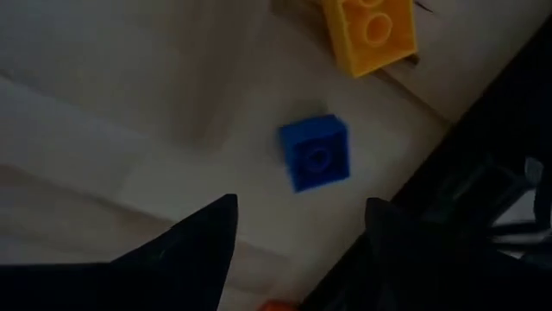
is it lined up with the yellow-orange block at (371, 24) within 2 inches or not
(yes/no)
No.
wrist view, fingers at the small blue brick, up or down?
Up.
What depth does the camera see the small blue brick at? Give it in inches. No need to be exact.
~6 inches.
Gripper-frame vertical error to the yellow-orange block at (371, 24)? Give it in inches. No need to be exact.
3 inches up.
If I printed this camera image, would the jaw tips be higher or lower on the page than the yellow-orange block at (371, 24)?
Lower.
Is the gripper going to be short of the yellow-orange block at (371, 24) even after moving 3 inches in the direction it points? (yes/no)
No.
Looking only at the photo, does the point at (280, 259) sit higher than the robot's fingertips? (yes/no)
No.
